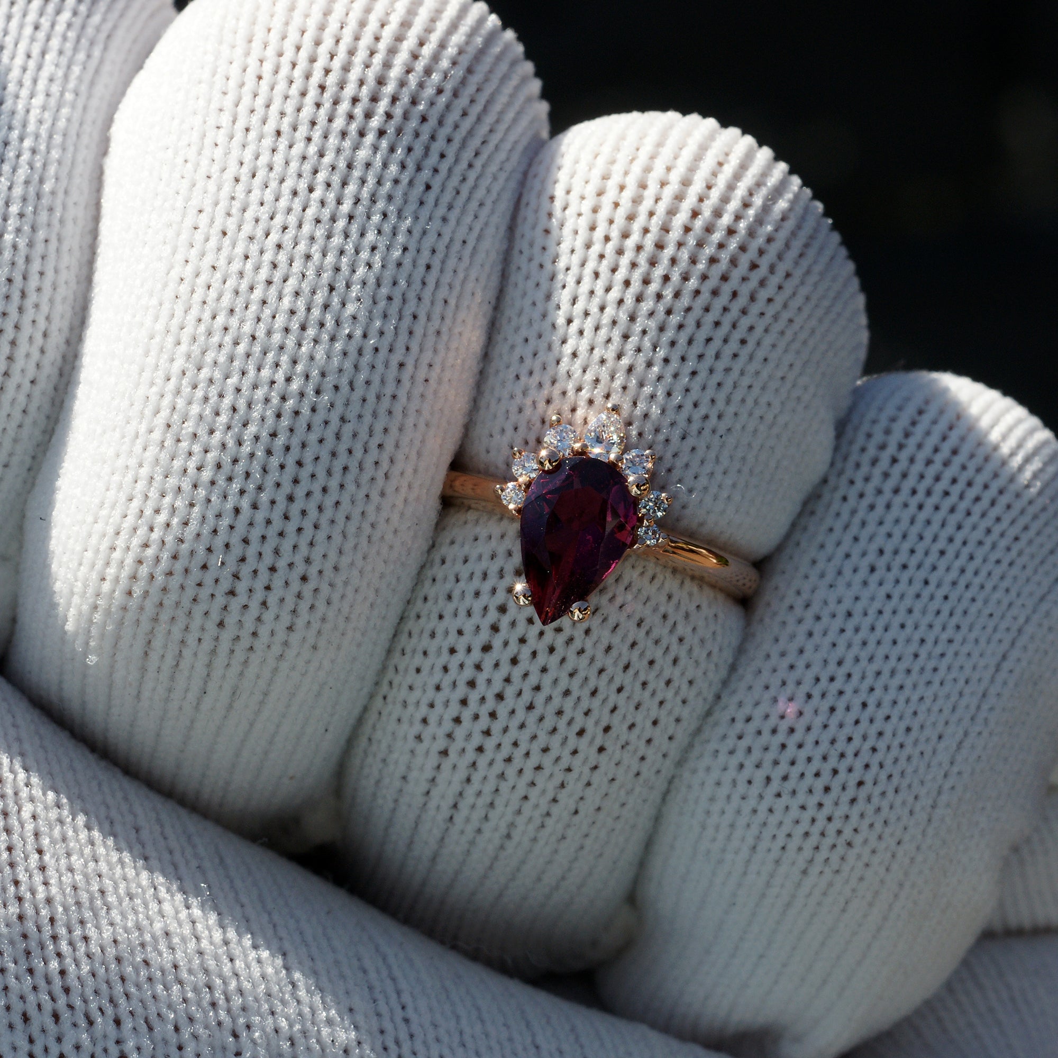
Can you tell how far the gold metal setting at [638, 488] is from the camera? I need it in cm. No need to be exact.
8
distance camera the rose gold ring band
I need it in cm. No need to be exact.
9
